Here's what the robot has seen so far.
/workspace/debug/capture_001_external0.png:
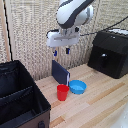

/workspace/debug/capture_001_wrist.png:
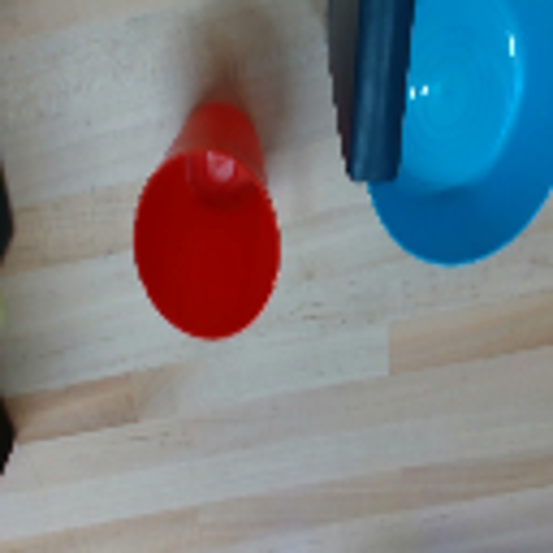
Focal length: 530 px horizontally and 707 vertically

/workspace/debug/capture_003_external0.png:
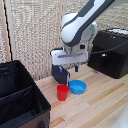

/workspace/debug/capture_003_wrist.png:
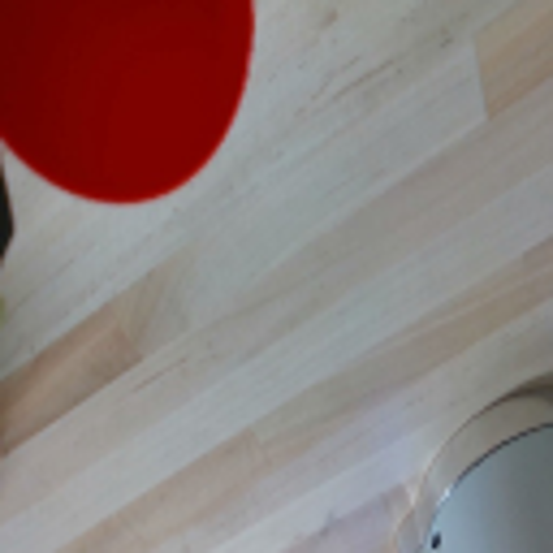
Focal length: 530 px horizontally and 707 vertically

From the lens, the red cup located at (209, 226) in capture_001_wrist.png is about 340 mm away.
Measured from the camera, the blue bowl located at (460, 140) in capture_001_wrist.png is 355 mm away.
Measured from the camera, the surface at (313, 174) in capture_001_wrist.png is 352 mm away.
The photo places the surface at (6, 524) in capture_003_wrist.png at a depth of 336 mm.
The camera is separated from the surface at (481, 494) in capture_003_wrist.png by 300 mm.
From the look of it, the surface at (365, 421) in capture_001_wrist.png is 419 mm from the camera.
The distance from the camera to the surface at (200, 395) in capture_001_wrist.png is 409 mm.
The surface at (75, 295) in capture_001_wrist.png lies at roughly 380 mm from the camera.
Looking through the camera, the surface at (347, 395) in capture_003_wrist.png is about 317 mm away.
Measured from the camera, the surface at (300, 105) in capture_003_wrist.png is 234 mm away.
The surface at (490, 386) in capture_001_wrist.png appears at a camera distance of 409 mm.
